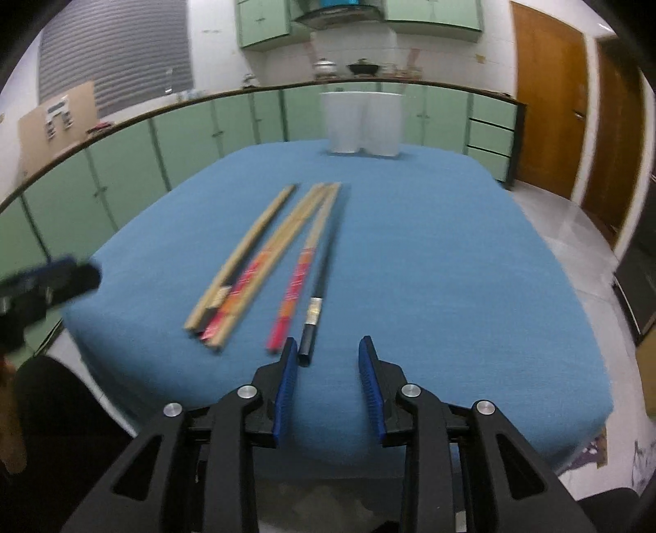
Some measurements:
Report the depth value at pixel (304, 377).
124 millimeters.

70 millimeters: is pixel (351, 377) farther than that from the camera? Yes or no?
Yes.

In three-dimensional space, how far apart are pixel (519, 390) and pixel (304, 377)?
124 millimeters.

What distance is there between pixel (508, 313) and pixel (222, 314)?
195 millimeters.

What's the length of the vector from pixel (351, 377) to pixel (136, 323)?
167 millimeters.

